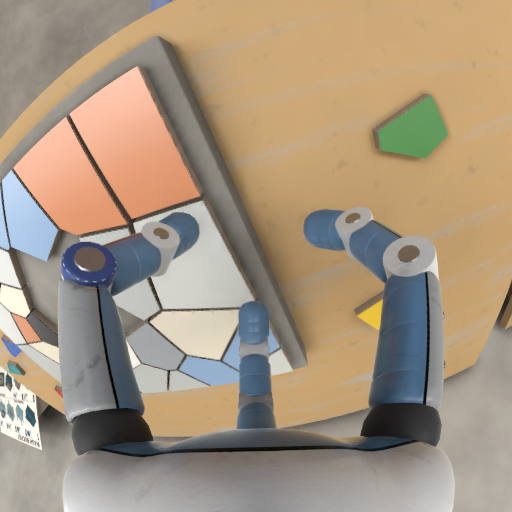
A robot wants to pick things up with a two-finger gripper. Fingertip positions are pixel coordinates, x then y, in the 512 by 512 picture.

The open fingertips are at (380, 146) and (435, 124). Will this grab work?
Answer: No

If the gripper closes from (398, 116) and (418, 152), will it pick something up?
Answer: No

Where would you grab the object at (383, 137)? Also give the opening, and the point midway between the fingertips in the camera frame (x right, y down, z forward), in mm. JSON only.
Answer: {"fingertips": [[390, 98], [424, 166]], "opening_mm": 63, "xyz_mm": [115, -91, 162]}

